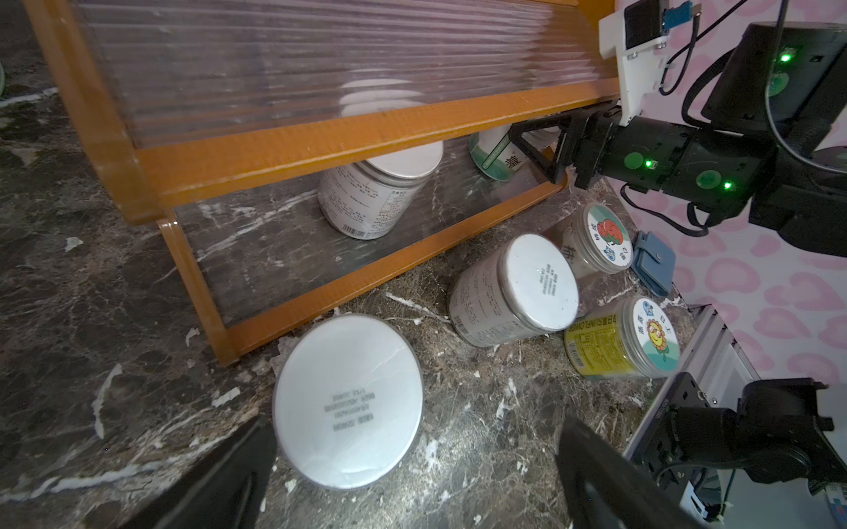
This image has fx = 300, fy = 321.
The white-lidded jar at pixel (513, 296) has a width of 8cm.
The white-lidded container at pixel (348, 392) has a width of 8cm.
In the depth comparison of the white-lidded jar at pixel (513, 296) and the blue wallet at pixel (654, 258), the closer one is the white-lidded jar.
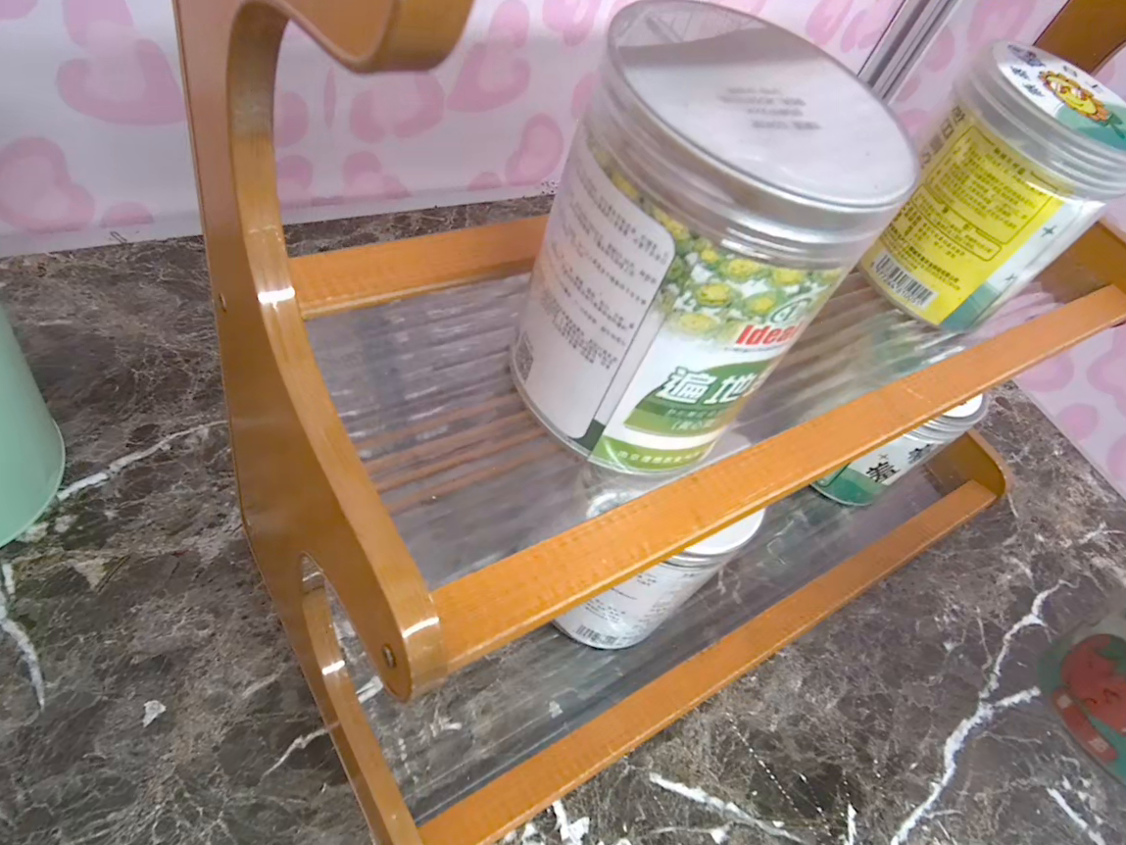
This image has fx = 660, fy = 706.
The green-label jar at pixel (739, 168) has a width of 8cm.
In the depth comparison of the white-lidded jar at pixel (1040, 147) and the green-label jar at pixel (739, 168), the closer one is the green-label jar.
